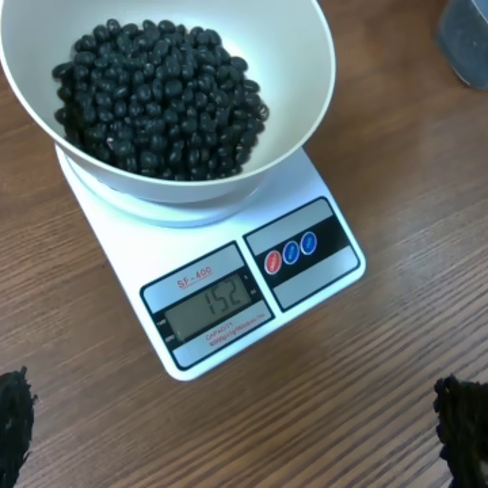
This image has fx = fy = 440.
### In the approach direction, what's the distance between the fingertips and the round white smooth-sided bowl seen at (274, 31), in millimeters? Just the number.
237

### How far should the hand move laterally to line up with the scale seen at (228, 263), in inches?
left 0.5

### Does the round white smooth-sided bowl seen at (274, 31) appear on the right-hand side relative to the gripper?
Yes

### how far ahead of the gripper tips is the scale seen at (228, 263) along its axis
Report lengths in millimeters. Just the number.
171

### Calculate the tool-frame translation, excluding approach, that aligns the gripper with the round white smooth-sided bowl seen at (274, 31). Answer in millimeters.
right 17 and up 72

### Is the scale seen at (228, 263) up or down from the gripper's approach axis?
down

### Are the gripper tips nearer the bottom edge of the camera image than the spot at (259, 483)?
No

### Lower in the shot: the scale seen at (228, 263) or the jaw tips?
The jaw tips

